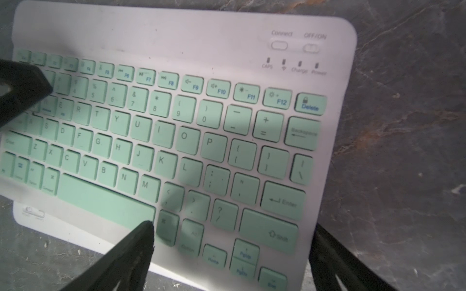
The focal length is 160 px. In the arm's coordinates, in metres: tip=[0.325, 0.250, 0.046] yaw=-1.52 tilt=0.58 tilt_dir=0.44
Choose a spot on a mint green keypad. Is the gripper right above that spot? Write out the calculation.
Mint green keypad: at (185, 103)
Going straight down, the gripper lands at: (230, 234)
Gap right in the picture ≈ -0.028 m
Gap up in the picture ≈ 0.073 m
Picture right, in the arm's axes = (cos(yaw), sin(yaw)) = (cos(-1.52), sin(-1.52)) = (0.051, -0.999)
Picture up, in the arm's axes = (-sin(yaw), cos(yaw)) = (0.999, 0.051)
Move = gap right × picture right + gap up × picture up = -0.028 × (0.051, -0.999) + 0.073 × (0.999, 0.051) = (0.071, 0.032) m
Target = tip + move = (0.325, 0.250) + (0.071, 0.032) = (0.396, 0.282) m
Length of the move = √(0.071² + 0.032²) = 0.078 m
Lined up (within 0.02 m)? 0.078 ≥ 0.02, so no
